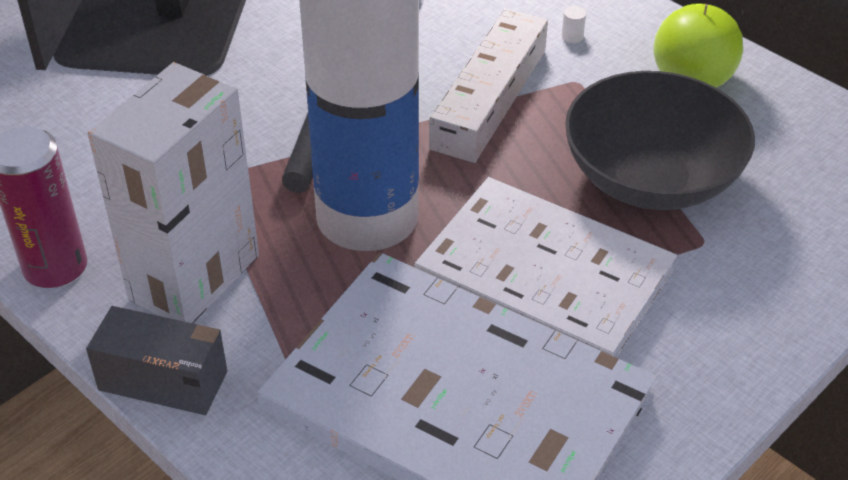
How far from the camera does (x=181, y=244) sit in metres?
0.945

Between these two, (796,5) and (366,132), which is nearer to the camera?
(366,132)

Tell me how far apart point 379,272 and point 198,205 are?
0.160 meters

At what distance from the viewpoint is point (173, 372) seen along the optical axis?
36.02 inches

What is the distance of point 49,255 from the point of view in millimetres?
1001

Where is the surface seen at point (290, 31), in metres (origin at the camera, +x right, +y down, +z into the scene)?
(-0.134, -0.209, 1.277)

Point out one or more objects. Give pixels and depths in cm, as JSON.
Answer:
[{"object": "box", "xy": [487, 85], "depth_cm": 115.5}]

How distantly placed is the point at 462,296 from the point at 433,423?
0.410 feet

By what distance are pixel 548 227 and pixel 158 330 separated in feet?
1.091

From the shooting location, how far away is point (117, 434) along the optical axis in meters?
1.758

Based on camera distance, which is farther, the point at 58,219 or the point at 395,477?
the point at 58,219

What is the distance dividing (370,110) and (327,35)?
0.072m

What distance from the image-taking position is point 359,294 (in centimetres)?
100.2

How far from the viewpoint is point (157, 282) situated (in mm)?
978

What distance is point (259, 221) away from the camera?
108.6 cm

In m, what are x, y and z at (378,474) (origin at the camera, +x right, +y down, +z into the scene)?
(-0.033, 0.168, 0.909)

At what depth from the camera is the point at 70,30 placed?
126.0 centimetres

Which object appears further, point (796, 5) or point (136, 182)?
point (796, 5)
